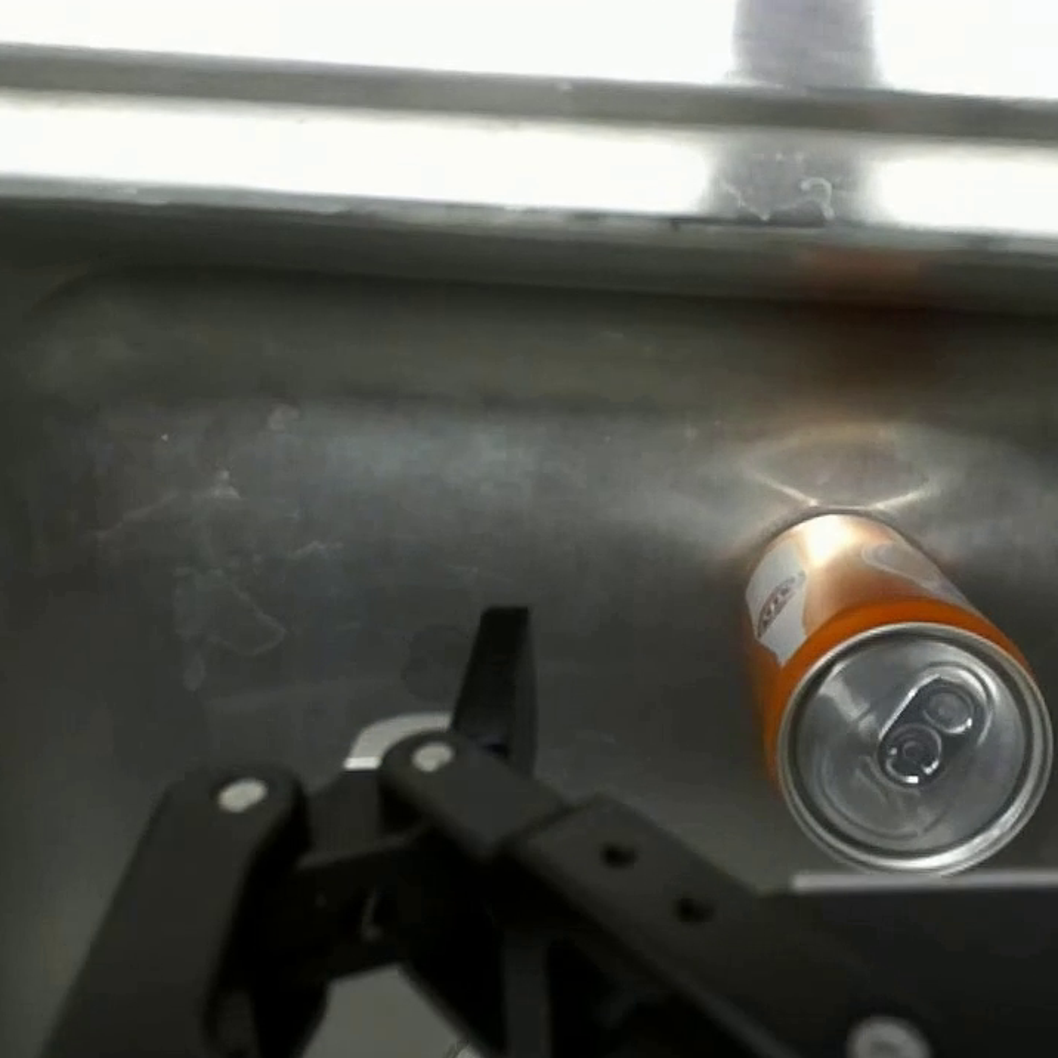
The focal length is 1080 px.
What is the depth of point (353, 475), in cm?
30.5
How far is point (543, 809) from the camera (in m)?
0.104
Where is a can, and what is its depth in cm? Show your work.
Pixel: (896, 689)
Edge pixels: (783, 795), (973, 609)
Apparent span = √((973 - 783)² + (795 - 609)²) = 266 px
True span ≈ 5.5 cm
Depth = focal length · true span / apparent span = 1080 · 5.5 / 266 = 22.3 cm
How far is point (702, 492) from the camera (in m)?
0.305
